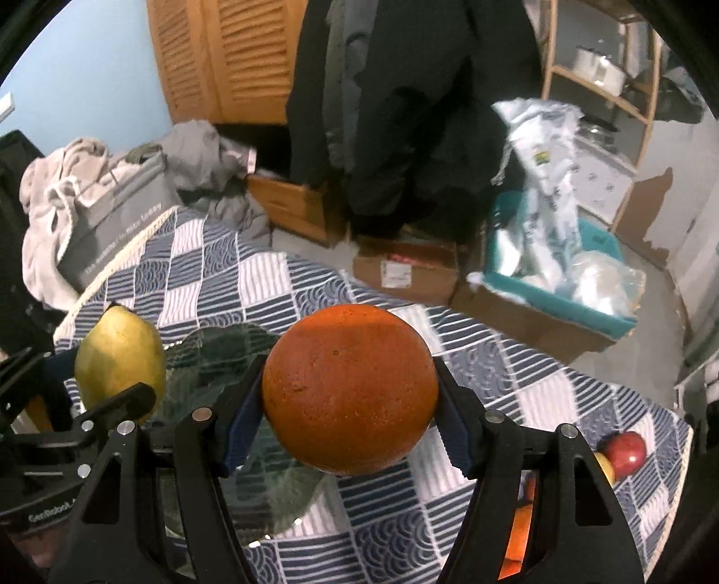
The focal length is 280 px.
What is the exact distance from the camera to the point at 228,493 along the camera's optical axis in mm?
212

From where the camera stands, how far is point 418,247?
2.413 ft

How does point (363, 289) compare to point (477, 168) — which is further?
point (477, 168)

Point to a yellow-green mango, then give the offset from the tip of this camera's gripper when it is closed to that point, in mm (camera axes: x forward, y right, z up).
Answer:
(118, 360), offset (-19, -126, -2)

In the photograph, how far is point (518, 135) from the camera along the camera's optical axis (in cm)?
31.4

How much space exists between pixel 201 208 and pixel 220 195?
7.8cm

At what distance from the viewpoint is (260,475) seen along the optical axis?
0.750 feet

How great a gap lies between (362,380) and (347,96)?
1.662ft

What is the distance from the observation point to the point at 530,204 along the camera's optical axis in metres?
0.387

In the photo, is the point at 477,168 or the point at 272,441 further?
the point at 477,168

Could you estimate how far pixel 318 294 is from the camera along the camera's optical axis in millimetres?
355

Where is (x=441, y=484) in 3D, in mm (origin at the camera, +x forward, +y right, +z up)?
(214, 92, -191)

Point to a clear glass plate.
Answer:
(224, 360)

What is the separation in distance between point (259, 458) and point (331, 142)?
56.3 cm

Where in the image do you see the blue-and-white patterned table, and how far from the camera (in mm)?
(278, 288), 366 mm

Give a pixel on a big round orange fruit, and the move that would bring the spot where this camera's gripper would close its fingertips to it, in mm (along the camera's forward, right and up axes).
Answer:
(350,390), offset (-50, 0, 7)

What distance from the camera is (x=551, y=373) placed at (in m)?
0.255

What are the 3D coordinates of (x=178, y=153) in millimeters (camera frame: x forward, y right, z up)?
(614, -483, 393)

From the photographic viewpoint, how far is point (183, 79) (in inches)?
25.02

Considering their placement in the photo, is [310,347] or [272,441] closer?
[310,347]

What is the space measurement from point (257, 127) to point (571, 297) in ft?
3.487

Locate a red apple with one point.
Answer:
[625,450]
